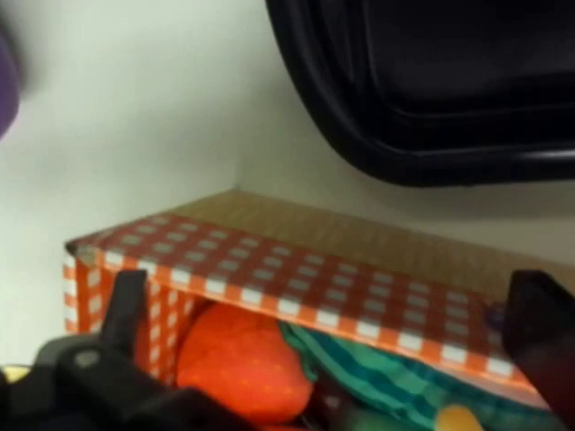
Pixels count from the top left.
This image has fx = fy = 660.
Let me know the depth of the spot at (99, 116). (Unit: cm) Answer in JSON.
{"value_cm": 29.2}
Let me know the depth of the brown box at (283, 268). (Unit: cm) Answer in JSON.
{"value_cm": 20.5}
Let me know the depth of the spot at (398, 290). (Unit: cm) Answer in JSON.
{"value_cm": 20.4}
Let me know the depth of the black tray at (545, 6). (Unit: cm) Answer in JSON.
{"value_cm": 22.8}
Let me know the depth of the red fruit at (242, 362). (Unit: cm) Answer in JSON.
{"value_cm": 25.5}
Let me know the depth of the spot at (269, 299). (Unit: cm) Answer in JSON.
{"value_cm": 18.5}
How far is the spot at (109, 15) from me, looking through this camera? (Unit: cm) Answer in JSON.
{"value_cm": 27.0}
